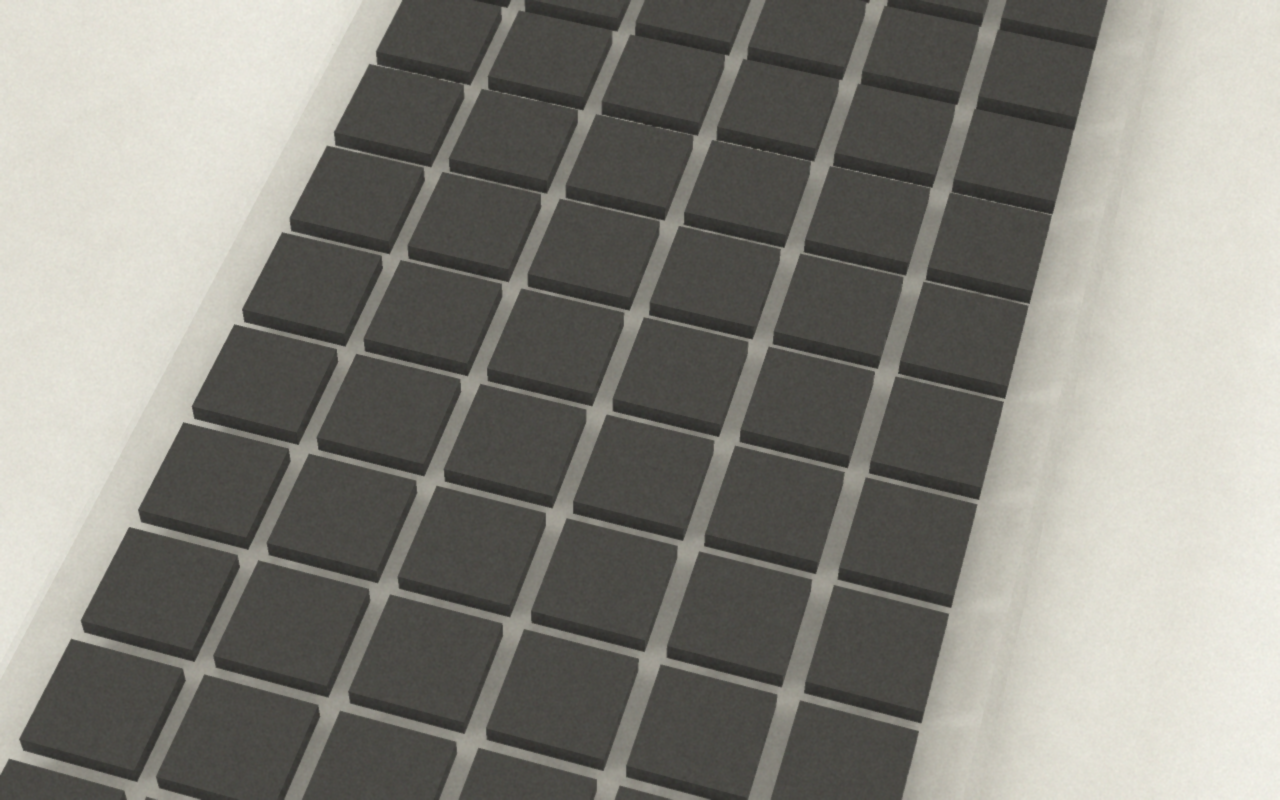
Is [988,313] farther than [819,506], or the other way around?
[988,313]

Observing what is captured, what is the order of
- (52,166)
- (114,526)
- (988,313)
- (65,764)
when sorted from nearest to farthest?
(65,764) → (114,526) → (988,313) → (52,166)

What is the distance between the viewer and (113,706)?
32.1 cm

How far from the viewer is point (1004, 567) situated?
34.1 centimetres

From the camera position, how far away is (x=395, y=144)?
385mm

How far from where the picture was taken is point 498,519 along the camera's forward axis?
34.1cm

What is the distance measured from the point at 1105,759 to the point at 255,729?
11.5 centimetres

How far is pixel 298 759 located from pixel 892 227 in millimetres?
124

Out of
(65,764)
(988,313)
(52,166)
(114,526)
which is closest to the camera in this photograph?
(65,764)

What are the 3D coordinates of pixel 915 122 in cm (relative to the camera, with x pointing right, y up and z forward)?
(4.3, 4.4, 39.0)

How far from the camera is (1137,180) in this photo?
15.99 inches

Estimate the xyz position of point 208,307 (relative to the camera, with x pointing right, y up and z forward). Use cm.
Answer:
(-6.4, 1.4, 36.8)

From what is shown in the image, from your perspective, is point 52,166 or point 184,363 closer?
point 184,363

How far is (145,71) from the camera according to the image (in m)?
0.418

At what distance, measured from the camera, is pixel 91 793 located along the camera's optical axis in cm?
31.3

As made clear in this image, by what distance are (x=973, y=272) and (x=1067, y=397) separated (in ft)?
0.080

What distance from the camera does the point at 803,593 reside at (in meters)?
0.334

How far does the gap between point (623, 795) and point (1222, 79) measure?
0.181 m

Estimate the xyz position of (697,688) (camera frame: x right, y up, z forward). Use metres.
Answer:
(0.008, -0.038, 0.324)

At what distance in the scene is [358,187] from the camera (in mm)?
379

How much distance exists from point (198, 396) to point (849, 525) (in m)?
0.095
